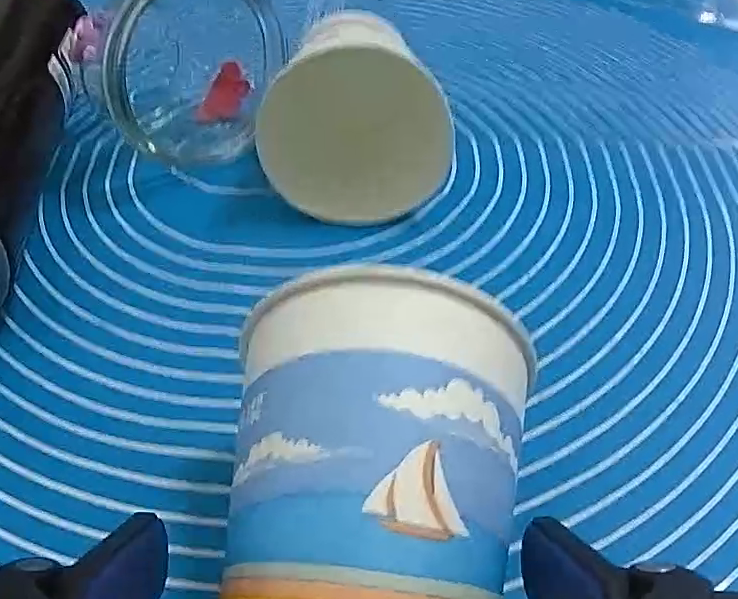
- pixel x=691, y=205 depth (from camera): 11.7 in
- pixel x=40, y=505 observed depth: 7.3 in
- pixel x=155, y=454 depth from viewpoint: 7.9 in
- pixel x=580, y=308 z-depth: 9.7 in
